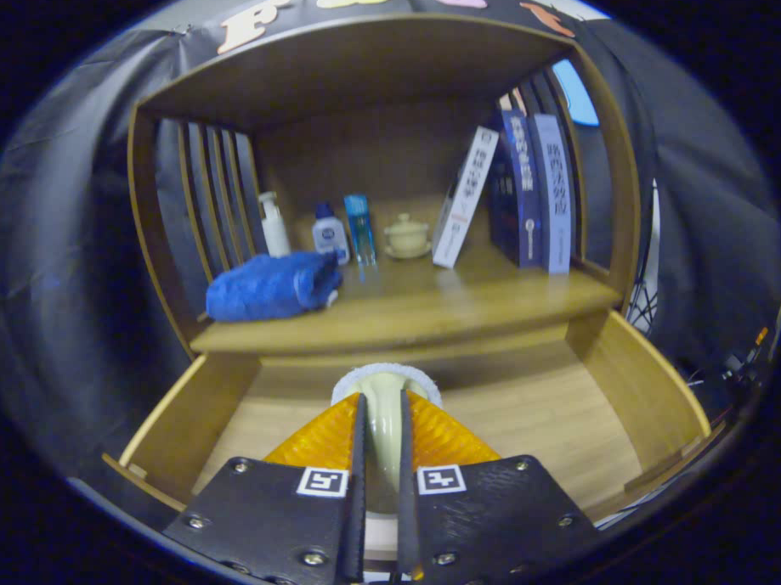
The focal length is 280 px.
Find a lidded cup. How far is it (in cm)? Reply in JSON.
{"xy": [406, 235], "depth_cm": 44.9}
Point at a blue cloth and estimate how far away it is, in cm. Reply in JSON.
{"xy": [273, 285], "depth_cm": 30.5}
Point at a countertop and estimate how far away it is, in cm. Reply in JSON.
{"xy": [430, 309], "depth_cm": 29.7}
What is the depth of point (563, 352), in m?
0.33
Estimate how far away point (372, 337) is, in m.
0.26
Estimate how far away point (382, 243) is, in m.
0.55
